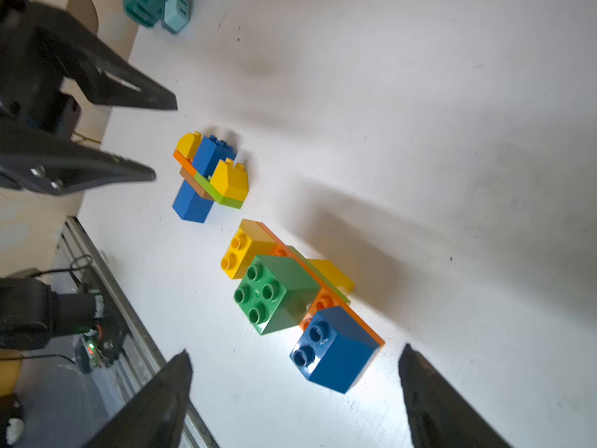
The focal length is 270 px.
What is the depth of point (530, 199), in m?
0.17
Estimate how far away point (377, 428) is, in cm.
19.8
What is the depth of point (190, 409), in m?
0.31
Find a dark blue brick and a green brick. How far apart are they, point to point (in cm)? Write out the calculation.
Dark blue brick: at (214, 149), depth ≈ 31.3 cm
Green brick: at (275, 294), depth ≈ 15.4 cm
Difference across the image ≈ 13.9 cm
Depth difference = 31.3 − 15.4 = 15.9 cm
Straight-line distance = √(difference across the image² + depth difference²) = √(13.9² + 15.9²) = 21.1 cm
